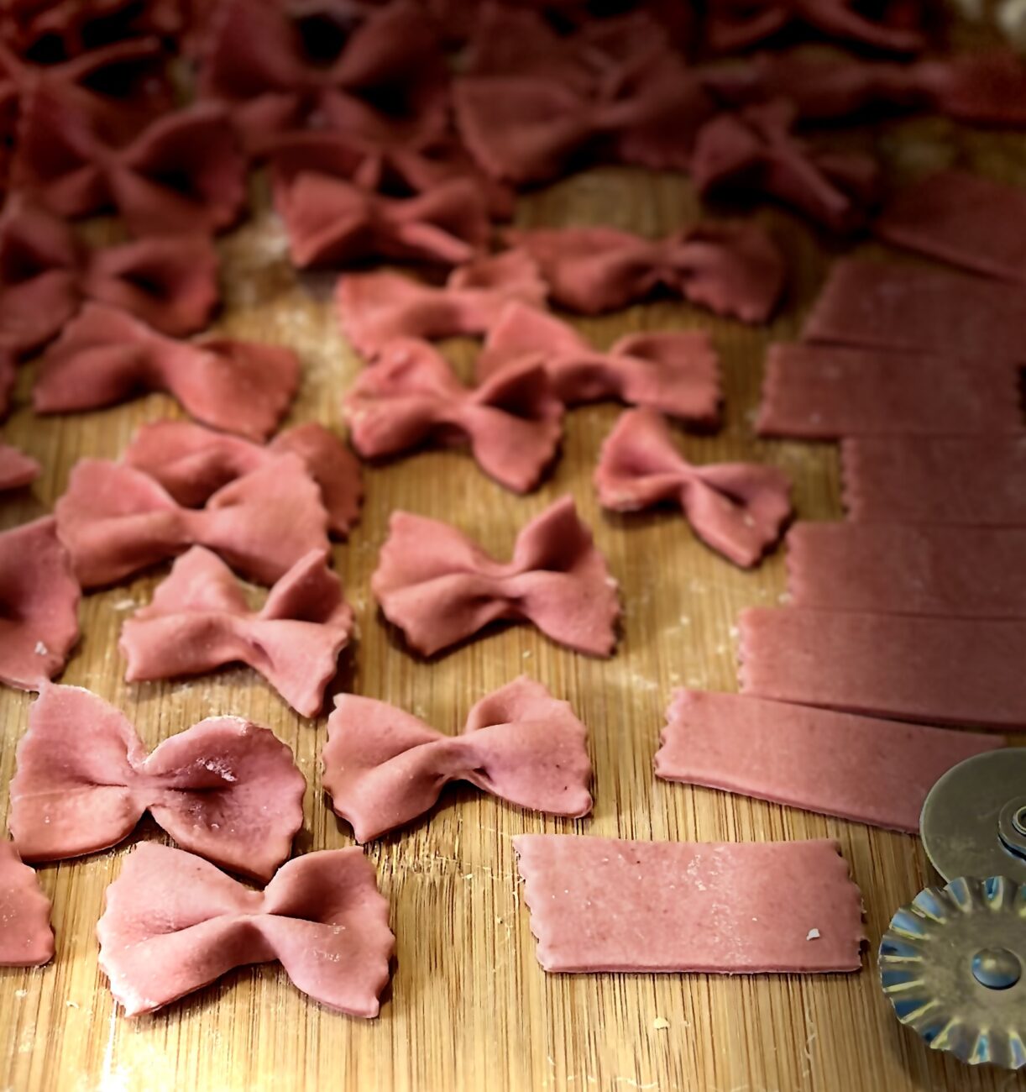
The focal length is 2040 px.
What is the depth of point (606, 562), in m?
0.374
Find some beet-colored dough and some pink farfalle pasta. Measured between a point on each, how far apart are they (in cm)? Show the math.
Beet-colored dough: at (690, 906), depth ~ 32.7 cm
Pink farfalle pasta: at (170, 784), depth ~ 33.4 cm
Difference in the image plane ~ 8.7 cm
Depth difference = 33.4 - 32.7 = 0.7 cm
Straight-line distance = sqrt(difference in the image plane**2 + depth difference**2) = sqrt(8.7**2 + 0.7**2) = 8.7 cm
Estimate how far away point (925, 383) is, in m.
0.397
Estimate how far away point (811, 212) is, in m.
0.434
